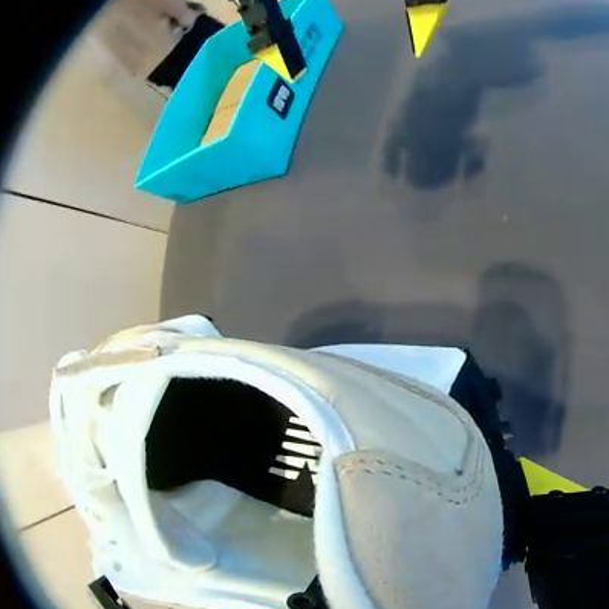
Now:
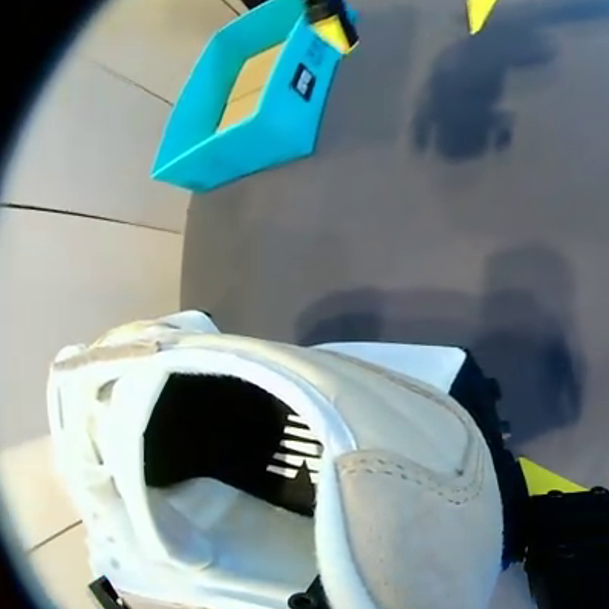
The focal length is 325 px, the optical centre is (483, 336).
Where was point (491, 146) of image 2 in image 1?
[461, 174]
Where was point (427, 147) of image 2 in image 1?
[398, 172]
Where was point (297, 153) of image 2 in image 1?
[271, 173]
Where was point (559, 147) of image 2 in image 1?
[534, 174]
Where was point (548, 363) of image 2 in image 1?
[509, 402]
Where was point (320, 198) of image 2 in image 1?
[292, 219]
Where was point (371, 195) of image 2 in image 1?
[340, 219]
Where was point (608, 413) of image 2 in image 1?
[570, 455]
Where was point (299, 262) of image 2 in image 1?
[269, 284]
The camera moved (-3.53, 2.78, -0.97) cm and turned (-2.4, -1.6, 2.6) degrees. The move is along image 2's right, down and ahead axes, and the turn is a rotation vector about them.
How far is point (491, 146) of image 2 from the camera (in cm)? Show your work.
In image 1: (461, 174)
Lens distortion: too large to triangulate
Depth ~ 37.0 cm
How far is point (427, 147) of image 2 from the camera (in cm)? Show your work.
In image 1: (398, 172)
Lens distortion: too large to triangulate
Depth ~ 37.5 cm
